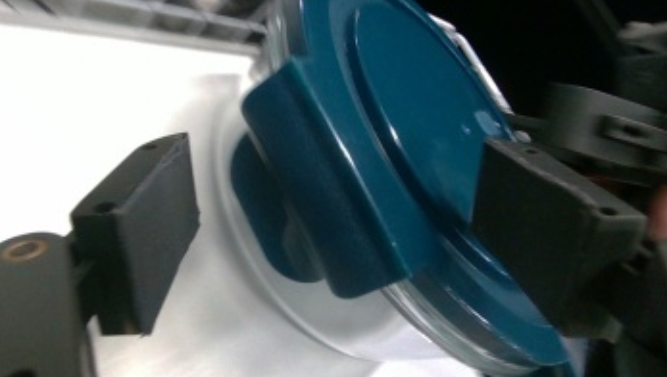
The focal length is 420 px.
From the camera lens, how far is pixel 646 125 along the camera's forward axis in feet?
0.55

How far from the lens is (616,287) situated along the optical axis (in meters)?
0.08

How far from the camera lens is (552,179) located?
0.09 m

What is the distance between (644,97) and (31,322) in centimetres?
28.8

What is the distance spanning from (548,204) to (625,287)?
2.0 centimetres

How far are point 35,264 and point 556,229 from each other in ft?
0.32

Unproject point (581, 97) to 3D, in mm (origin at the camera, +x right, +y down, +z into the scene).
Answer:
(91, -34, 158)

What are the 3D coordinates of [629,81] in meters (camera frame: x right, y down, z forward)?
(0.171, -0.062, 0.249)

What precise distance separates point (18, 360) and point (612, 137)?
19.4 cm

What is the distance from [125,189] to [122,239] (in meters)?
0.01

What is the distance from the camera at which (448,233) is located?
157mm

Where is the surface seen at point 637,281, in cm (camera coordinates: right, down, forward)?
(5.3, 1.6, 7.7)

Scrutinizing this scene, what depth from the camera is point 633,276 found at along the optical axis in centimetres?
7.8

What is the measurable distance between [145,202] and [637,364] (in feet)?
0.30

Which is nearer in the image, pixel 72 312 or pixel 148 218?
pixel 72 312

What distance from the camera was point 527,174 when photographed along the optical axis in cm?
9.7

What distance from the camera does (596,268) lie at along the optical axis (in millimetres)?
83

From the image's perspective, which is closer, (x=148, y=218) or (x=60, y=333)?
(x=60, y=333)

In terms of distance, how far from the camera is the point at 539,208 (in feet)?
0.31

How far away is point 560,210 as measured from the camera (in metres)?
0.09
